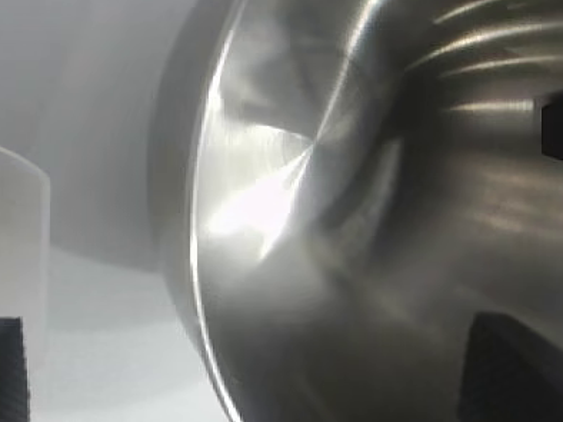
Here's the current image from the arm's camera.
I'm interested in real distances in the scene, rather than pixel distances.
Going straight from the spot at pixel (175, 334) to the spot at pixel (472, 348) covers 220 millimeters.
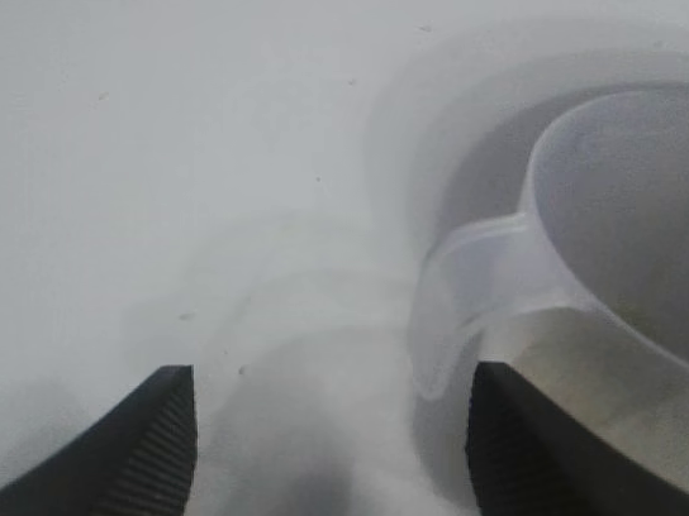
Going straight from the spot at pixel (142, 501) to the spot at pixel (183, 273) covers 120 millimeters.
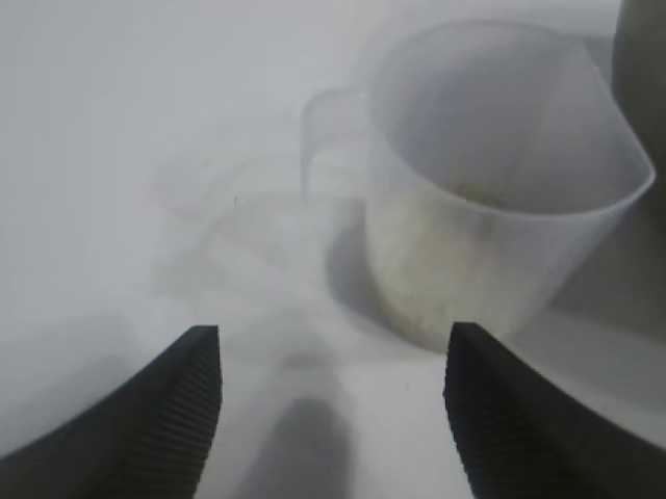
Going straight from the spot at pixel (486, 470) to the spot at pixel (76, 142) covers 217 millimeters.
